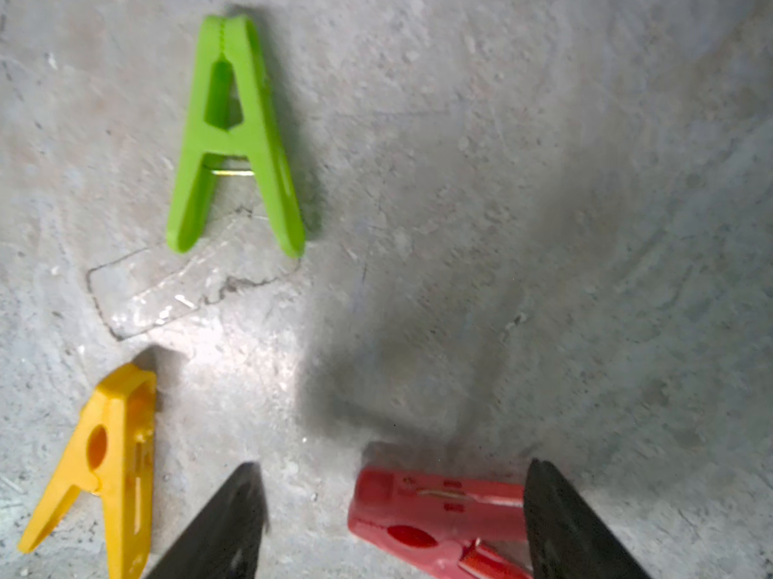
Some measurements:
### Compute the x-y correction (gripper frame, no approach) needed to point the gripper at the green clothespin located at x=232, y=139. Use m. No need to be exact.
0.03 m to the left, 0.06 m up

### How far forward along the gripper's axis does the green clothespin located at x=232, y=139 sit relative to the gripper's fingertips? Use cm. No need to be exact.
approx. 3 cm

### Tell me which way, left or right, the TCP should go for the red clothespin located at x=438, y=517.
right

